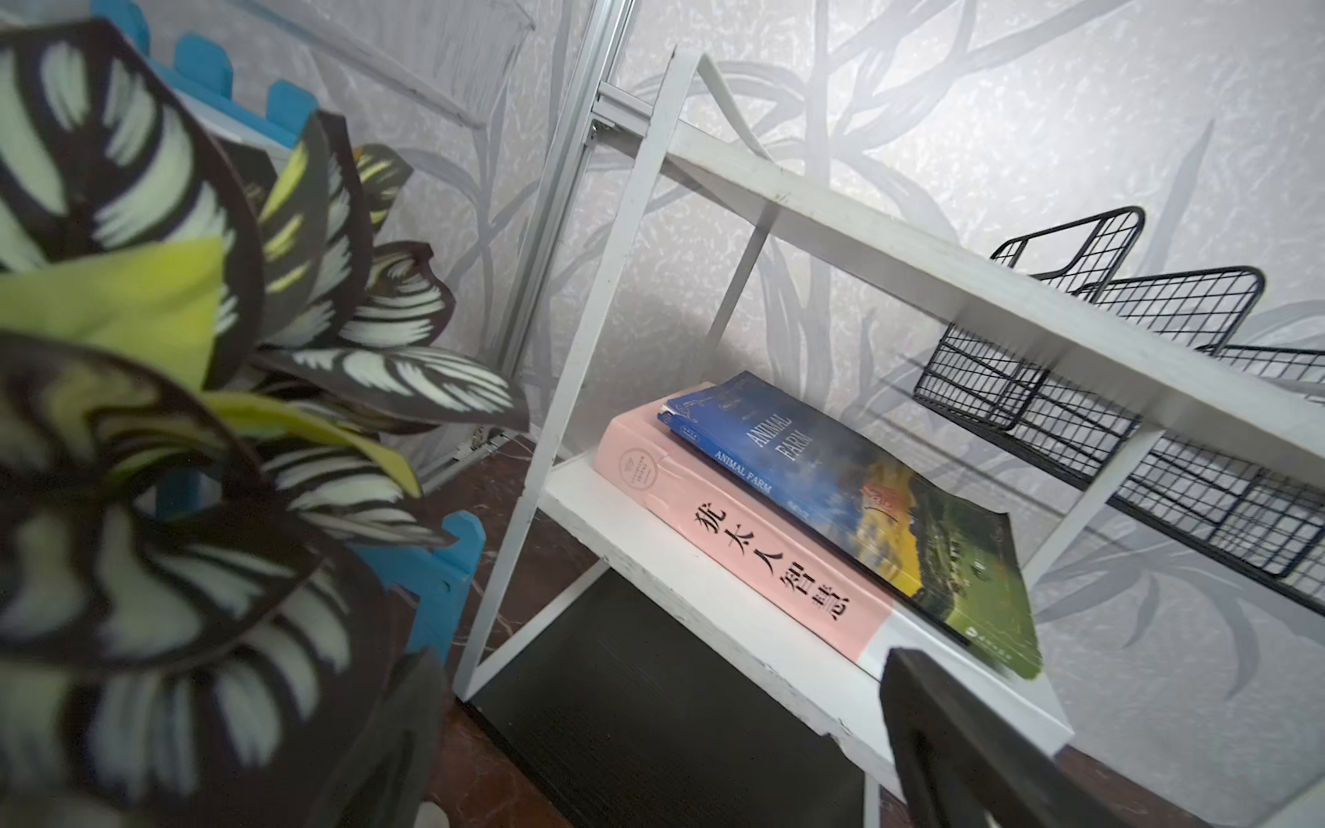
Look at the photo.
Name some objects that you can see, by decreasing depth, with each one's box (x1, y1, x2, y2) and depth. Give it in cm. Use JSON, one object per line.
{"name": "blue Animal Farm book", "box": [659, 372, 1042, 679], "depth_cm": 25.6}
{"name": "pink book", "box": [593, 394, 893, 662], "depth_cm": 24.0}
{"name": "white metal shelf", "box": [539, 453, 1072, 794], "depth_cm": 21.0}

